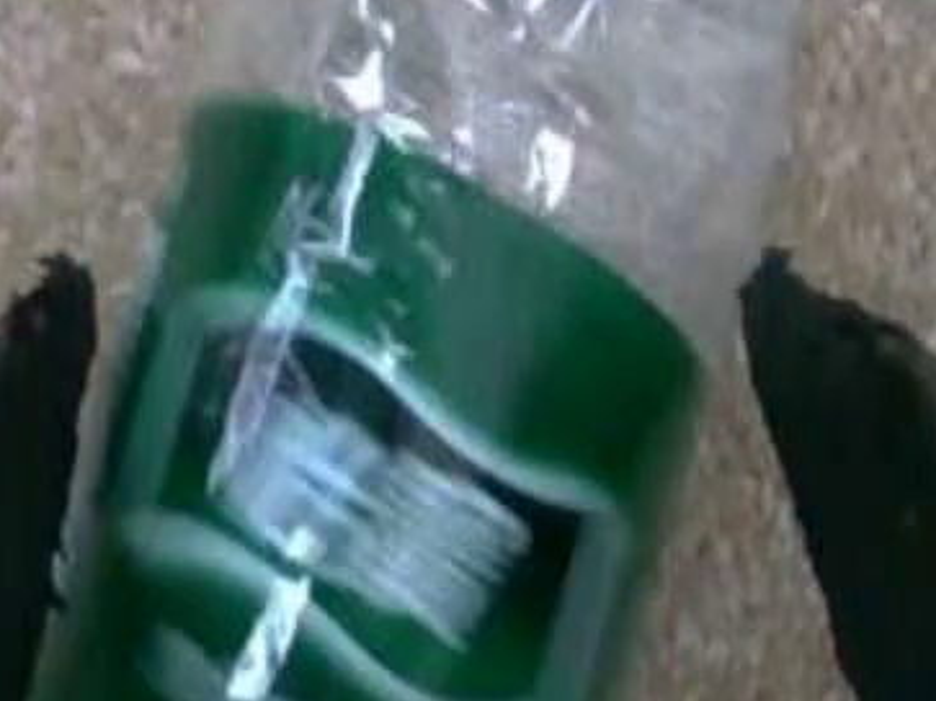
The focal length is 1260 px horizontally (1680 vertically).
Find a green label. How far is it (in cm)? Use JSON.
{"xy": [400, 421], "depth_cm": 12.5}
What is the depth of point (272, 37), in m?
0.13
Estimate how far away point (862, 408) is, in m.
0.11
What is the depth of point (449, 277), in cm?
12.6
